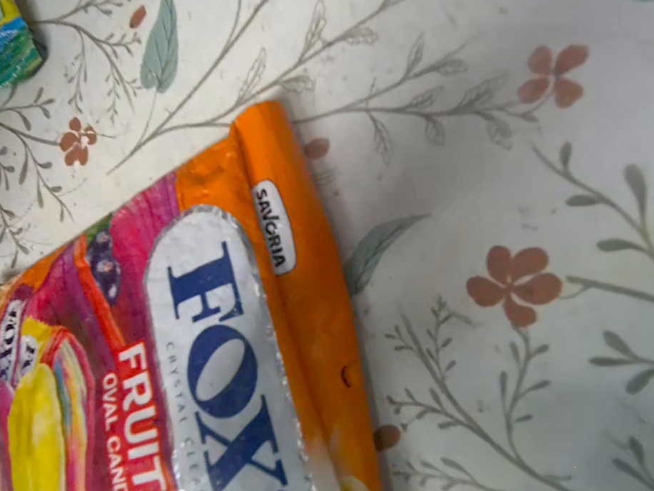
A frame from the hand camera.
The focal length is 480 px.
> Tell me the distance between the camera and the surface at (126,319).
13.9 cm
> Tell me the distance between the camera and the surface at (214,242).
12.9 cm
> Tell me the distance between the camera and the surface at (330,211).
14.0 cm
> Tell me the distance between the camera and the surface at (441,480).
12.2 cm
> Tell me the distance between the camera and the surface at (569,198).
11.3 cm
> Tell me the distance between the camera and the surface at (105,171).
17.9 cm
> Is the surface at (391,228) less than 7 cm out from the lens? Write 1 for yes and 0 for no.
0
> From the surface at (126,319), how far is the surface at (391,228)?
8.0 cm
